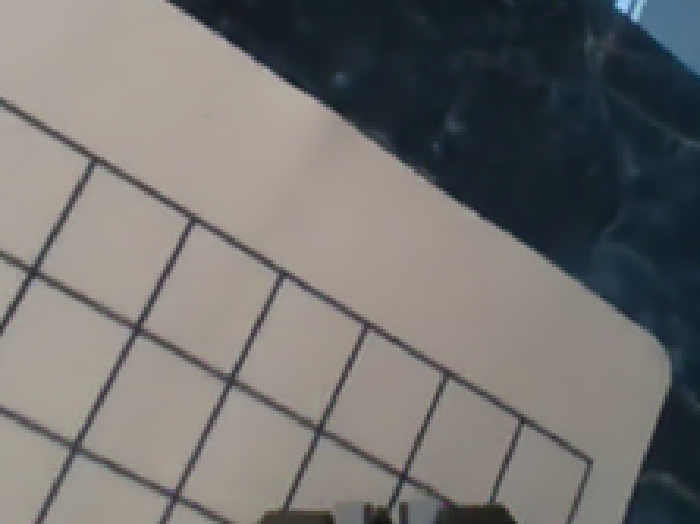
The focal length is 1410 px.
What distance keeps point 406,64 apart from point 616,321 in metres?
0.081

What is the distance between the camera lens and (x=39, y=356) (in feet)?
0.857

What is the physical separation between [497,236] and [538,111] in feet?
0.103

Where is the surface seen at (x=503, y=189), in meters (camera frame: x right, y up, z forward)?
(0.034, 0.016, 0.315)

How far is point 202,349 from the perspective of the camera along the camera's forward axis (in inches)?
10.93

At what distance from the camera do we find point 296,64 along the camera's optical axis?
28.9cm

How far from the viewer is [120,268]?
0.269 metres

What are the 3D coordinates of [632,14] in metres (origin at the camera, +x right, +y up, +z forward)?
(0.068, 0.060, 0.337)

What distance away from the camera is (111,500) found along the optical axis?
26.8cm

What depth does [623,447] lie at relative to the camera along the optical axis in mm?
332

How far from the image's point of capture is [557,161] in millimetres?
324

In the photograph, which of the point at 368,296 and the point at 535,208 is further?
the point at 535,208

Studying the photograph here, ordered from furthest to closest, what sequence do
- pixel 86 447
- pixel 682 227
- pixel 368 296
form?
pixel 682 227 → pixel 368 296 → pixel 86 447

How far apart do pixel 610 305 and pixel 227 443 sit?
0.334ft

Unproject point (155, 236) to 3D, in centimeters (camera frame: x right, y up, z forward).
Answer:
(-3.7, 0.5, 27.3)

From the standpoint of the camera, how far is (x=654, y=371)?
33.8cm

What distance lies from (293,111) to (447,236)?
46 mm

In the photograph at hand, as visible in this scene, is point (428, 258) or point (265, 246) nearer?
point (265, 246)

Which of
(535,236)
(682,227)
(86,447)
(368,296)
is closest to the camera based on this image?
(86,447)

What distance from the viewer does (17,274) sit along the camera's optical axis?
0.850 feet

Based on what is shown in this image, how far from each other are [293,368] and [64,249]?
0.175ft

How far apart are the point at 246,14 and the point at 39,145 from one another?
0.051m

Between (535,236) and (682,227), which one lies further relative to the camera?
(682,227)
